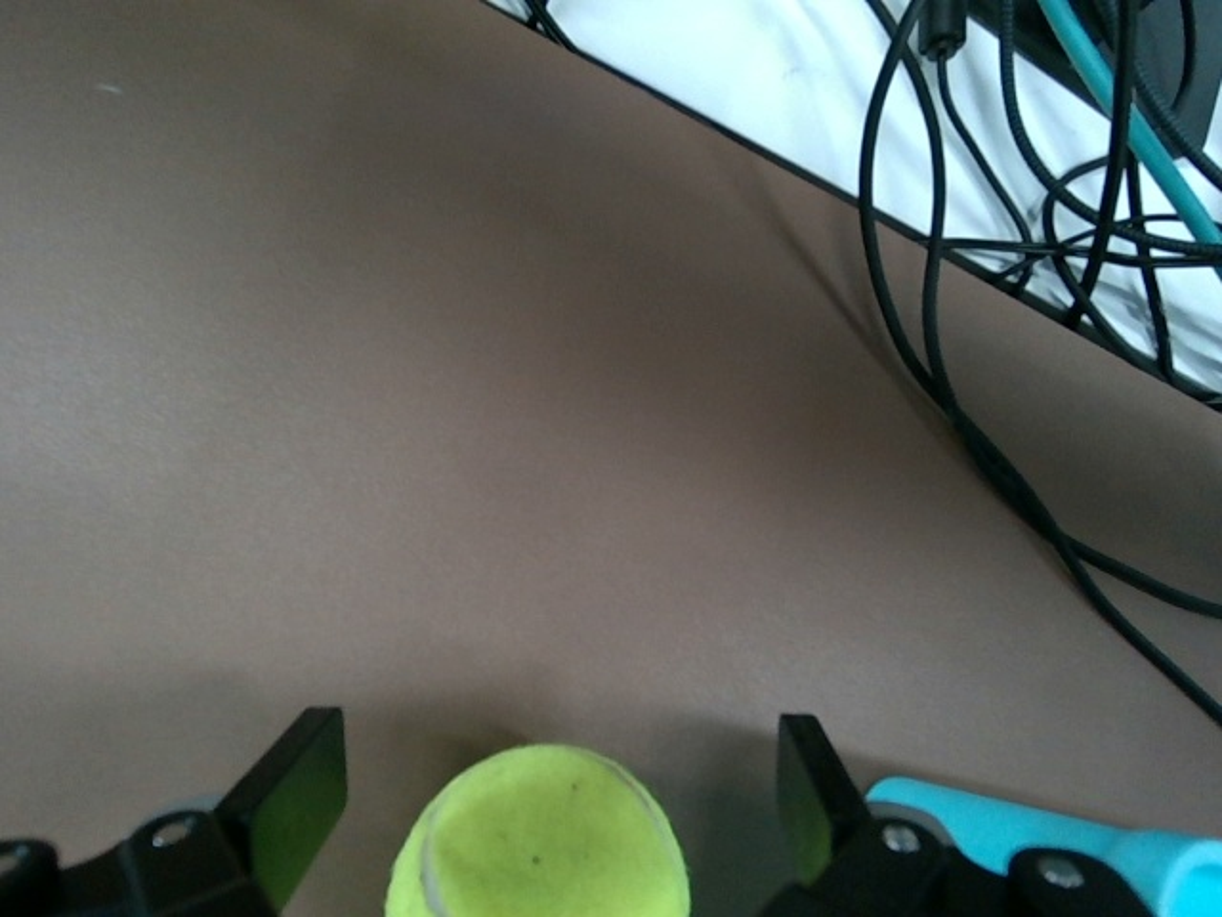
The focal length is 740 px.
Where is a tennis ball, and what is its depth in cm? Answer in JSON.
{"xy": [541, 831], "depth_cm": 13.9}
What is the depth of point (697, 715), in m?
0.212
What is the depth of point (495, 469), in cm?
20.7
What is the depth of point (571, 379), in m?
0.219
